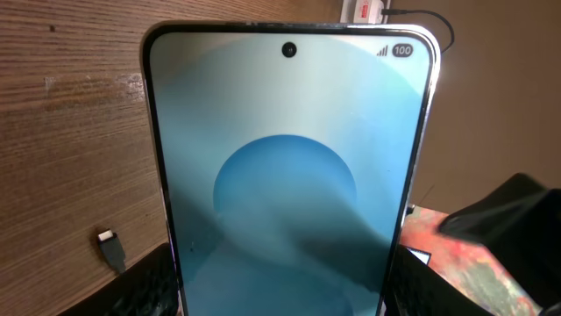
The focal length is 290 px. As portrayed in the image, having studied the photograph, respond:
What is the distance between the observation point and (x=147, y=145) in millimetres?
204

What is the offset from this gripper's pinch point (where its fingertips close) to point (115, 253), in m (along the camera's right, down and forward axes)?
(-0.116, 0.033, 0.103)

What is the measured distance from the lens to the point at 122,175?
7.55 inches

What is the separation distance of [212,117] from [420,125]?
0.05 meters

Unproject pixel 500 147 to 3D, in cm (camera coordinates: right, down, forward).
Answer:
(57.9, -2.9, 74.1)

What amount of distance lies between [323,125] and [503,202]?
187 millimetres

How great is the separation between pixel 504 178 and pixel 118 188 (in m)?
0.91

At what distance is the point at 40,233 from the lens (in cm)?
15.7

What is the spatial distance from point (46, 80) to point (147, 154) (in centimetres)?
7.8

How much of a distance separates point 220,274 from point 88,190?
13.5 centimetres

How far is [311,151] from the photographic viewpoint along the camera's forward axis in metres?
0.07

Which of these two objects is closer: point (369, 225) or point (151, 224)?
point (369, 225)

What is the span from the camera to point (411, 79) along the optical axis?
6.7 centimetres

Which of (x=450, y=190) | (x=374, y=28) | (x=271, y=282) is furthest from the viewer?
(x=450, y=190)

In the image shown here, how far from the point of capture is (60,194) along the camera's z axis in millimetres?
160

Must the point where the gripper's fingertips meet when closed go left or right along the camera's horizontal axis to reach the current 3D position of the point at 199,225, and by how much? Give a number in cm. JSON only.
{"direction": "left", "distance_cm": 2.2}

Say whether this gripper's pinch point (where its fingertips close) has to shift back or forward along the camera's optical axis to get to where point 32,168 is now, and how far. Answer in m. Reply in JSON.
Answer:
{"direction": "forward", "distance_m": 0.050}

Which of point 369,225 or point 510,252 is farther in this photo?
point 510,252

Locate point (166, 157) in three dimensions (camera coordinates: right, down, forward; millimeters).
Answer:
(-29, 0, 73)

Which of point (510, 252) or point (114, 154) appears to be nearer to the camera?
point (114, 154)

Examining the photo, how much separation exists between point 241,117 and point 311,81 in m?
0.02

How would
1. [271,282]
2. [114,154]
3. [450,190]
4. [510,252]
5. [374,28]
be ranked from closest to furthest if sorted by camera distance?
1. [374,28]
2. [271,282]
3. [114,154]
4. [510,252]
5. [450,190]

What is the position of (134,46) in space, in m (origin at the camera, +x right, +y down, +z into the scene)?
(-0.091, -0.070, 0.175)

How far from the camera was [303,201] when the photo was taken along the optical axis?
7.8 cm

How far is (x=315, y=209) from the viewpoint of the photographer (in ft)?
0.26

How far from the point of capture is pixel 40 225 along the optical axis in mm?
156

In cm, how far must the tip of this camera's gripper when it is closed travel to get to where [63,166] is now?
13.9
